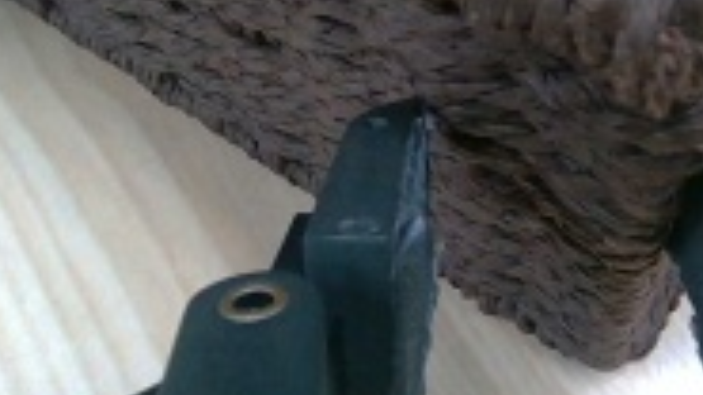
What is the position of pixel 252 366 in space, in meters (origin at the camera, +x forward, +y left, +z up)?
(0.064, 0.007, -0.012)

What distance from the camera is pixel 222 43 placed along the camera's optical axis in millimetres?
152

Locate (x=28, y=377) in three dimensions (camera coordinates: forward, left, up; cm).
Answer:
(19.6, 6.8, -3.8)

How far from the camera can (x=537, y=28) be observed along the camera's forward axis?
0.068 m

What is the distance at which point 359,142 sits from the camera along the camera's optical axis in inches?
3.53

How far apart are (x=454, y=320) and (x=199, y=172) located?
7.4 centimetres

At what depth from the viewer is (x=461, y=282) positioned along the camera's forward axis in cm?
17.3

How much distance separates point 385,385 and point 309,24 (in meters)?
0.051

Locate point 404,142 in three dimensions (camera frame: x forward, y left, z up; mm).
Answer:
(89, -6, 6)

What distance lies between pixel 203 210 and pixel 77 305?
0.034 m

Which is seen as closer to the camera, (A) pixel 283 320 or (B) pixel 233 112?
(A) pixel 283 320

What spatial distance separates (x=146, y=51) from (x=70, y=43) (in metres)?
0.056

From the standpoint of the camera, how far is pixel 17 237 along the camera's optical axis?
21.4 centimetres

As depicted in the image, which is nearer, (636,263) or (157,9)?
(636,263)

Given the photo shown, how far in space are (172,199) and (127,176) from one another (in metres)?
0.015

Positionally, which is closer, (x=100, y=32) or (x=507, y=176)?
(x=507, y=176)

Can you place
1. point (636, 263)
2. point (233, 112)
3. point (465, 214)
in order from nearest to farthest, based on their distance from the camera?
point (636, 263) < point (465, 214) < point (233, 112)

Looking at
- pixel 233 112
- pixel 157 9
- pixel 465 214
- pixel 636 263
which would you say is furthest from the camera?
pixel 233 112

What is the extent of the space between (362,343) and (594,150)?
29 mm

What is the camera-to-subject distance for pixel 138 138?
21.9 cm

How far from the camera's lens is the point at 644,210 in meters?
0.085

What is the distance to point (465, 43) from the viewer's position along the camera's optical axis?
8.2 cm

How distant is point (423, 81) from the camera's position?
0.095m
